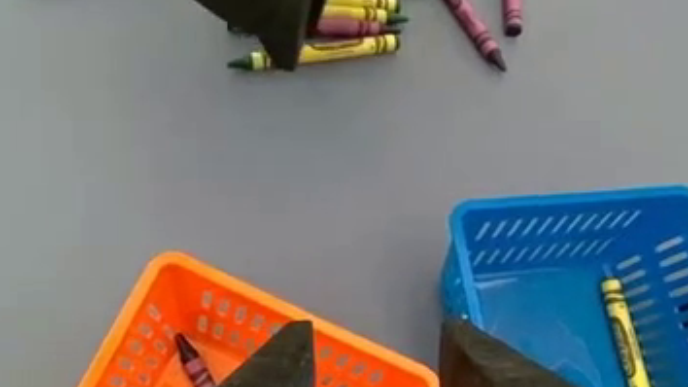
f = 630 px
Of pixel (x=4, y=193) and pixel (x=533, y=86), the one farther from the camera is pixel (x=533, y=86).
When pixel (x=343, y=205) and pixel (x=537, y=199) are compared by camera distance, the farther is pixel (x=343, y=205).
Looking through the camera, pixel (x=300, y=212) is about 12 inches away.
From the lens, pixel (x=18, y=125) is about 12 inches away.
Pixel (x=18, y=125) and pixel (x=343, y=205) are 6 inches apart.
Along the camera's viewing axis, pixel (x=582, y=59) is 15 inches out.
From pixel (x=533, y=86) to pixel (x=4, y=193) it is 11 inches.
